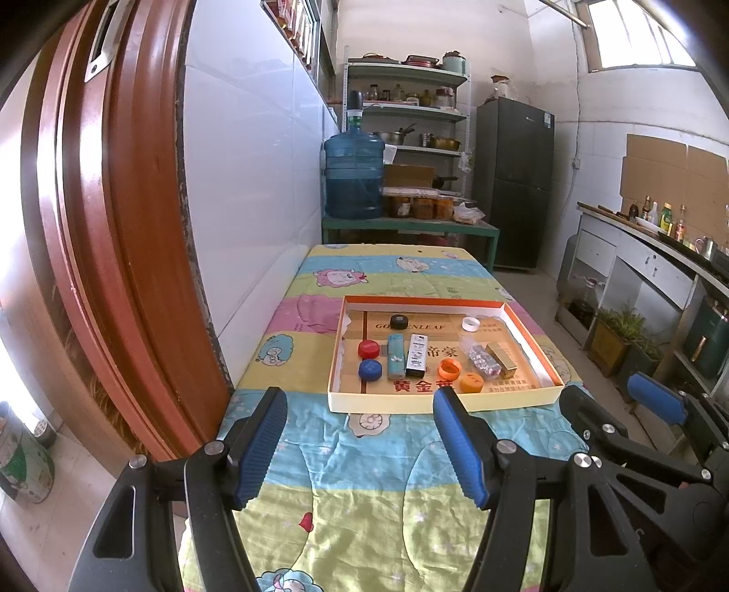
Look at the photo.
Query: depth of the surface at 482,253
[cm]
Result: 218.6 cm
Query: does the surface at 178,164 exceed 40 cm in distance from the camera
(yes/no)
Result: no
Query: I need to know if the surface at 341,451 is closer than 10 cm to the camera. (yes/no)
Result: no
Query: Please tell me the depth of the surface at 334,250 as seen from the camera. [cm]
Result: 80.3 cm
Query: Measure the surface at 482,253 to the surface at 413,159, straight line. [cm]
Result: 100.2 cm
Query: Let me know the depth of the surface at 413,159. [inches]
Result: 81.9 in
